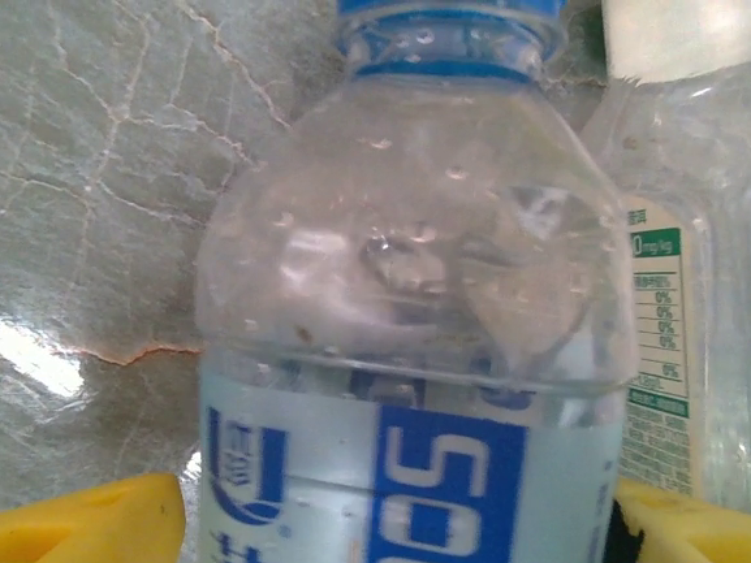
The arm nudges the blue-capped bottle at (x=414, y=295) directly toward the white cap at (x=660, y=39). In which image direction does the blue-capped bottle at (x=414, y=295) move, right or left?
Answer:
right
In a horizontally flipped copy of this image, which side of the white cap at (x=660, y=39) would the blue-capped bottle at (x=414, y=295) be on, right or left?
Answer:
right
